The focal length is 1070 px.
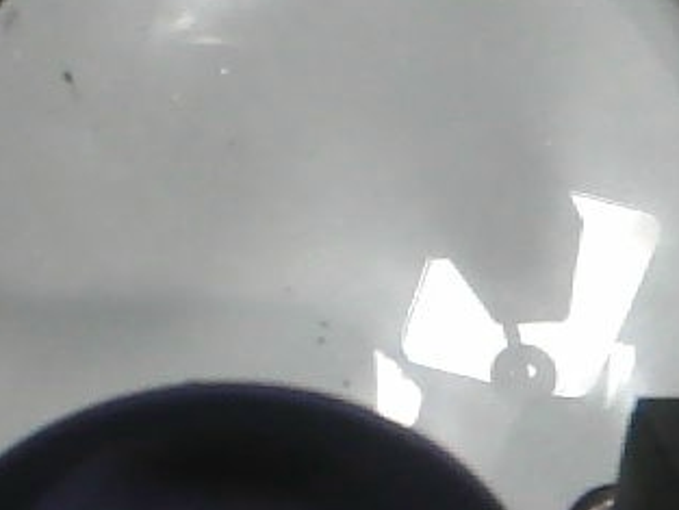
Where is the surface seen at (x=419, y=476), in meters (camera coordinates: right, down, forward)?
(0.007, 0.020, 0.098)

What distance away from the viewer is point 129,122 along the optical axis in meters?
0.13

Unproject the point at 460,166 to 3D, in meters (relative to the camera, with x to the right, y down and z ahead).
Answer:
(0.016, -0.012, 0.140)

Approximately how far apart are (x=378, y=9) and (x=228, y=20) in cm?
1.8

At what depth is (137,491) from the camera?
0.320 feet

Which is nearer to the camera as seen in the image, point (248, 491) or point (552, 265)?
point (248, 491)

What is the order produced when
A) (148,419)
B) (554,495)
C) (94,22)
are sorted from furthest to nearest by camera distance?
(554,495), (94,22), (148,419)

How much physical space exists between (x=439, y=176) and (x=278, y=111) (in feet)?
0.07

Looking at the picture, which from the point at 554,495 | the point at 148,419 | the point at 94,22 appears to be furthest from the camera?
the point at 554,495

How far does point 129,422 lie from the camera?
93mm

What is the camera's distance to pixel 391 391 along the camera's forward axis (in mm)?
150

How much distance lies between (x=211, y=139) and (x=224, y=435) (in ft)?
0.16

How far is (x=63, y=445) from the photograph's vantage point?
93 mm

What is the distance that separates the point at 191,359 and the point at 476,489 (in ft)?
0.19

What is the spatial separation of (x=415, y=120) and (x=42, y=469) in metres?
0.07

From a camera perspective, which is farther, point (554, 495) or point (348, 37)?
point (554, 495)

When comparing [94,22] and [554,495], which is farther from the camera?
[554,495]

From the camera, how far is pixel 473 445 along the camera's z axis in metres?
0.15

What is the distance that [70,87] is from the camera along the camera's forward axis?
0.13 meters

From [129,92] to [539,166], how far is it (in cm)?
5.4

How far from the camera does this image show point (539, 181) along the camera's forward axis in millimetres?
142

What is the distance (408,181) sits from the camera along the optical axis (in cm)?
13.9

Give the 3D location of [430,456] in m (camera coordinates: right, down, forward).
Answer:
(0.008, 0.018, 0.097)
